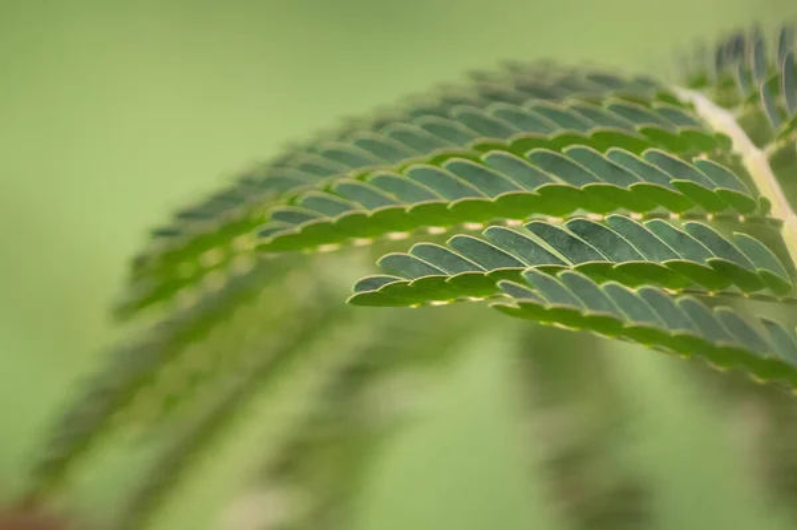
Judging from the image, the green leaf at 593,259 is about 3.3cm long.
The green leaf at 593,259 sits 8.7cm from the camera.
